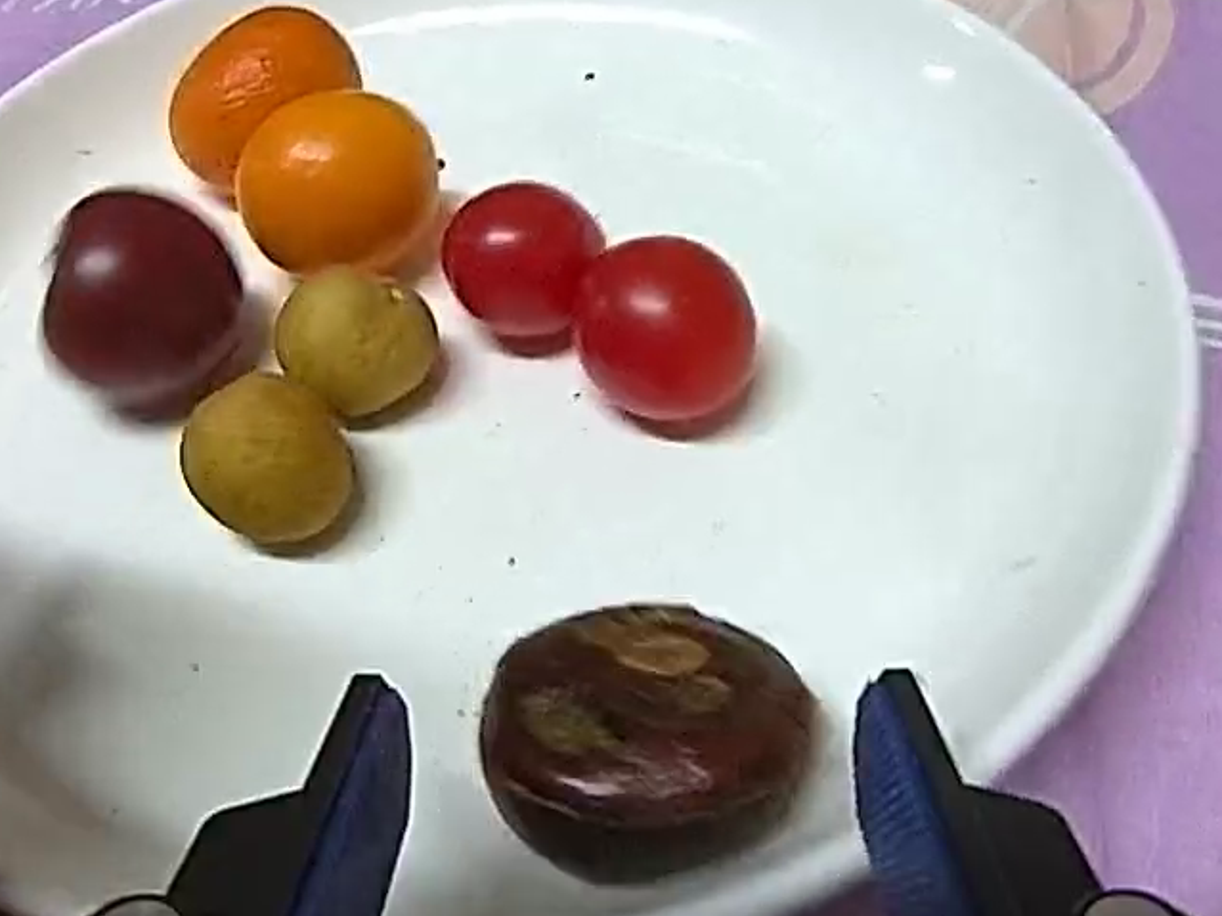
> what is distance of the red cherry tomato at (x=660, y=326) to the camera
19 centimeters
> what is distance of the dark brown round fruit at (x=651, y=741) to the camera
13 centimeters
> what is distance of the white plate at (x=56, y=662) to the camera
17 centimeters
> I'm curious how wide the red cherry tomato at (x=660, y=326) is.
3 centimeters
